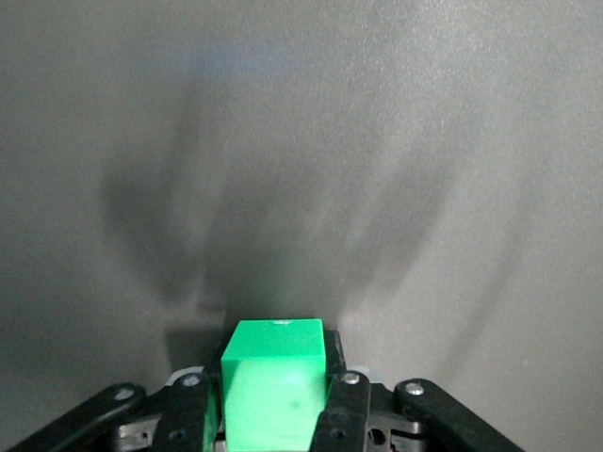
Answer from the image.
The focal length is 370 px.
the spot at (36, 156) observed depth (millimetres)	149
the spot at (354, 201) distance from viewpoint (millimetres)	155
measured distance the spot at (431, 155) to the spot at (413, 102) (millimetres)	23
line length the spot at (503, 55) to the spot at (36, 156) (millimetres)	193
the spot at (503, 55) camera range (millimetres)	143
viewer distance to the spot at (179, 183) (millimetres)	152
range to the spot at (431, 155) (millimetres)	151
